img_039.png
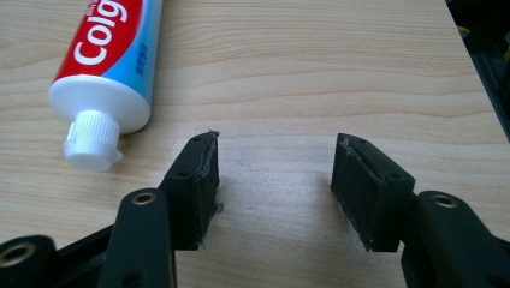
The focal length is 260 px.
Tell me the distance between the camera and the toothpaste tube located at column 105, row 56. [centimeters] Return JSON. {"estimate_cm": 10.0}
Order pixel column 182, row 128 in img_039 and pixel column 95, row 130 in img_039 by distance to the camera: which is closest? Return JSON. {"estimate": "pixel column 95, row 130 in img_039"}
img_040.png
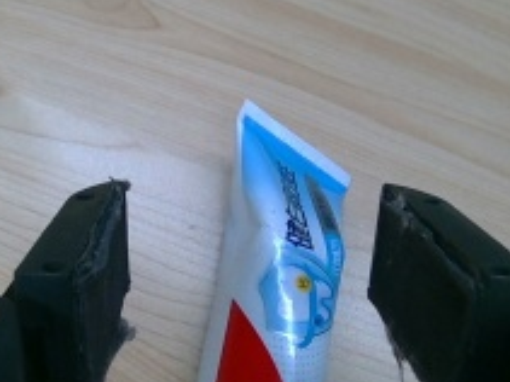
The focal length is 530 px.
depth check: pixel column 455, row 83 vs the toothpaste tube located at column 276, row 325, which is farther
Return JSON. {"estimate": "pixel column 455, row 83"}
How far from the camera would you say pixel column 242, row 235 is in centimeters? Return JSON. {"estimate_cm": 17.6}
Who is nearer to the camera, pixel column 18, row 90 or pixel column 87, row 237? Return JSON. {"estimate": "pixel column 87, row 237"}
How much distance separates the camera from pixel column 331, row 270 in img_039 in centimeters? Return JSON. {"estimate_cm": 9.7}
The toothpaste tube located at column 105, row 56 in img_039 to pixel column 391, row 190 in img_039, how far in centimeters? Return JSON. {"estimate_cm": 10.8}
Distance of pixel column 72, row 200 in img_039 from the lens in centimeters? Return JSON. {"estimate_cm": 11.1}
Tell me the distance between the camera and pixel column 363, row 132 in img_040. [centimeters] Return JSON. {"estimate_cm": 23.5}
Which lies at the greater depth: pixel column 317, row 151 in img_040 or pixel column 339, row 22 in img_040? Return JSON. {"estimate": "pixel column 339, row 22 in img_040"}
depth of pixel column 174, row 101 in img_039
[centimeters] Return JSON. {"estimate_cm": 13.6}
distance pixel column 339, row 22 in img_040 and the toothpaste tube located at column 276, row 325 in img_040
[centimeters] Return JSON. {"estimate_cm": 16.2}
